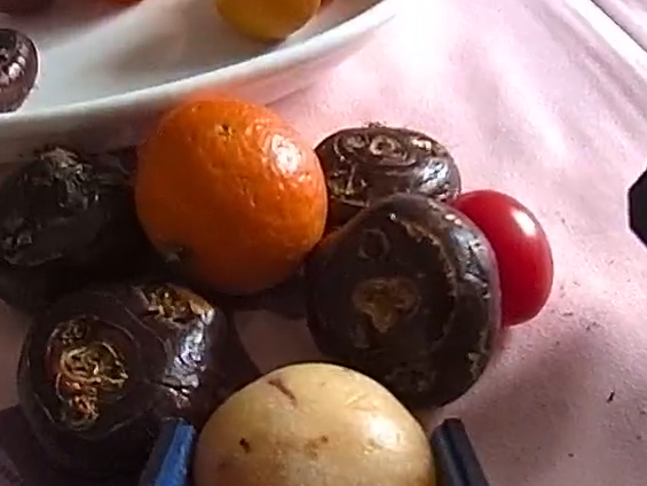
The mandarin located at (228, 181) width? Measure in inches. Roughly 1.7 inches.
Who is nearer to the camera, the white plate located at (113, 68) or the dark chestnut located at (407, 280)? I'd say the dark chestnut.
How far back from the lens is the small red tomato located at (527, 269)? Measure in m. Its depth is about 0.148 meters.
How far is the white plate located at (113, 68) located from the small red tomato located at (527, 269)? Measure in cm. It's about 14.9 centimeters.
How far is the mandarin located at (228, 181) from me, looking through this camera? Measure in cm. I'd estimate 14.0 centimeters.
